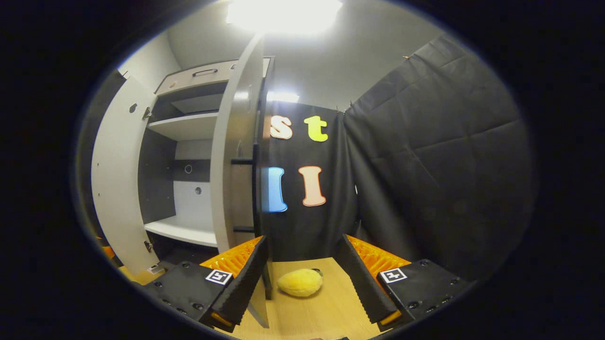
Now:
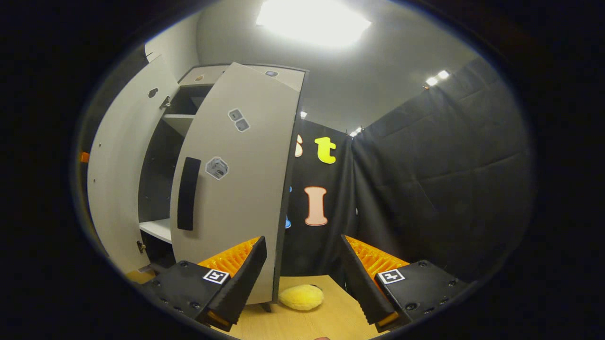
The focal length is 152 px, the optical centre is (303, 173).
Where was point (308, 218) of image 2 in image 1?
[305, 199]
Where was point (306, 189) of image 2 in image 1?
[300, 169]
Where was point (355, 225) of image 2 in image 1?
[355, 203]
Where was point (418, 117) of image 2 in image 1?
[403, 84]
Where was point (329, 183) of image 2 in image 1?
[323, 161]
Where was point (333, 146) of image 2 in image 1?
[324, 124]
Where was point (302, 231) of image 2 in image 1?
[301, 212]
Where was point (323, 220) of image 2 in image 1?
[322, 200]
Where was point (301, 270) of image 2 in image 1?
[307, 252]
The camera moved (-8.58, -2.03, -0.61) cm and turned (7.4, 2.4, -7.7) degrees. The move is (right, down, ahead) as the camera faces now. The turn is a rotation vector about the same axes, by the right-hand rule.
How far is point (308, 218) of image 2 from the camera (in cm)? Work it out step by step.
In image 1: (305, 199)
Lens distortion: too large to triangulate
Depth by eye ≈ 97.0 cm
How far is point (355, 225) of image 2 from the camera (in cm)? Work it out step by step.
In image 1: (355, 203)
Lens distortion: too large to triangulate
Depth by eye ≈ 97.6 cm
